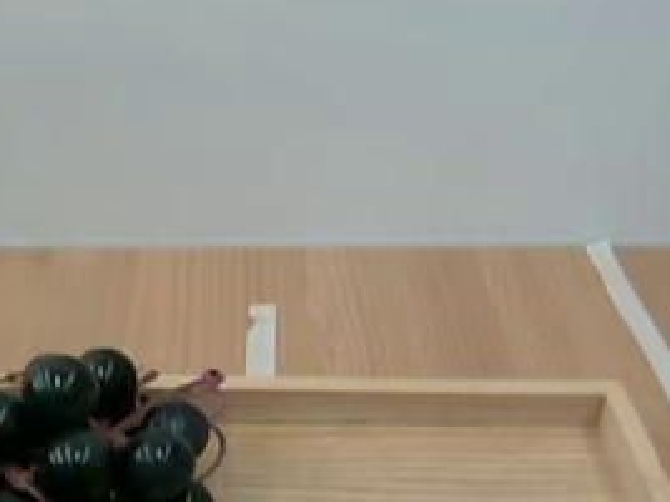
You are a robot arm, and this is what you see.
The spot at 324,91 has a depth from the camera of 452 mm.
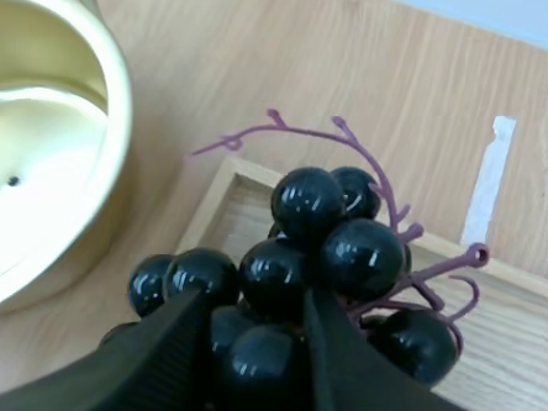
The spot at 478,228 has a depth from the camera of 242 mm.
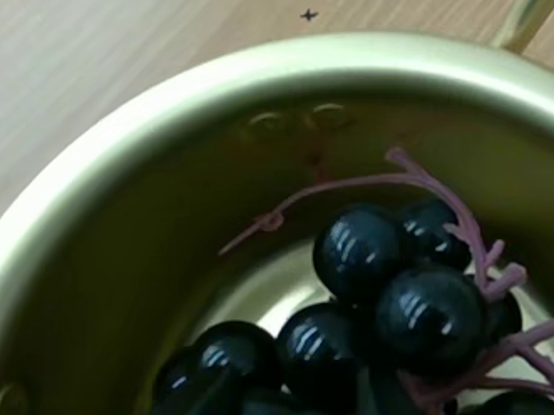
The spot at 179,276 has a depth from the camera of 173 mm.
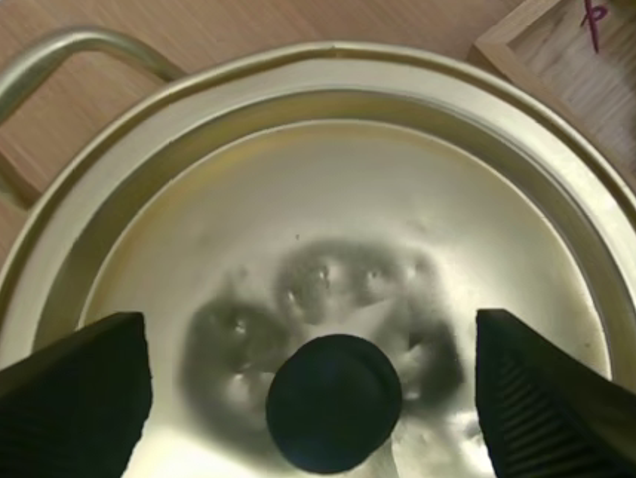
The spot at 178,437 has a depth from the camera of 140 mm.
